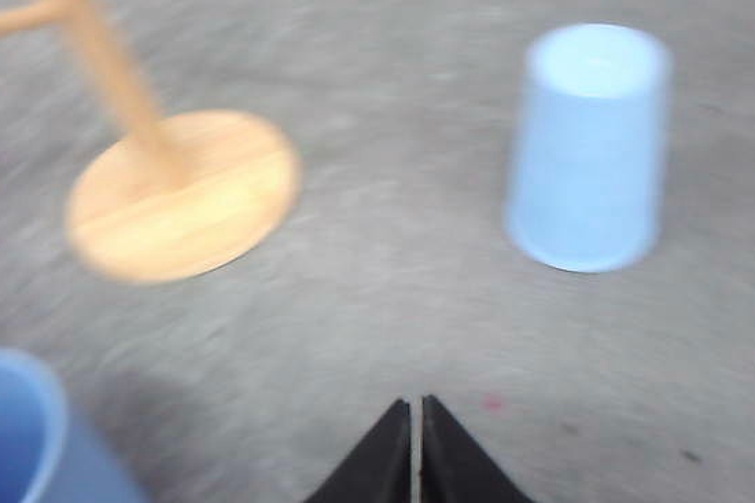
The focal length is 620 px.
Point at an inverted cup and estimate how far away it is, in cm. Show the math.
Position in the image: (590, 147)
Edges: (575, 272), (603, 23)
Size in the image = √((603 - 575)² + (272 - 23)²) = 251 px
Real size ≈ 12.8 cm
Distance from the camera = focal length · real size / size in the image = 620 · 12.8 / 251 = 31.6 cm
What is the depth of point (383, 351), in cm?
33.2
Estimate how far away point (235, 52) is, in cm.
52.6
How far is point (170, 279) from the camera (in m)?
0.375
